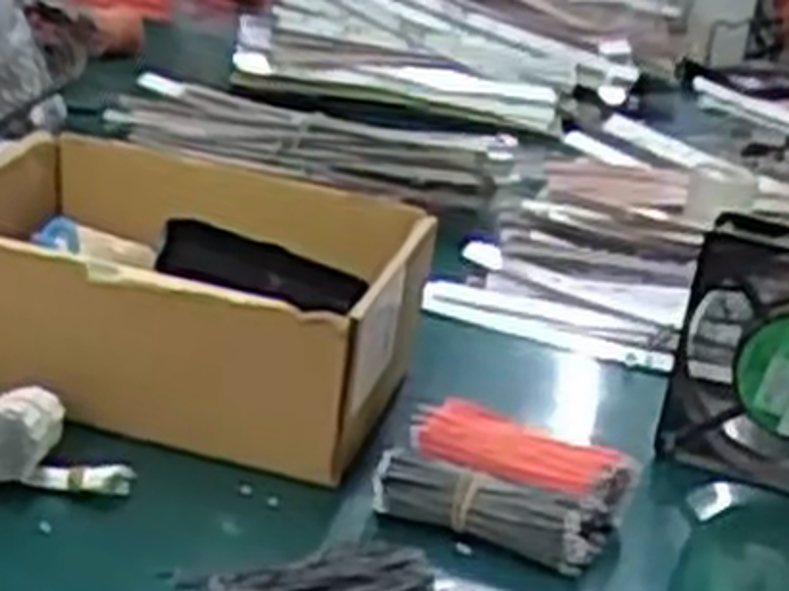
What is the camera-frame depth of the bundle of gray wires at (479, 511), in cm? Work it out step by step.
Opposite edges: (372, 476), (607, 543)
True size across the view ≈ 10.4 cm
Size in the image = √((607 − 372)² + (543 − 476)²) = 244 px
Focal length ≈ 1530 px
Depth = focal length × true size / size in the image = 1530 × 10.4 / 244 = 65.2 cm
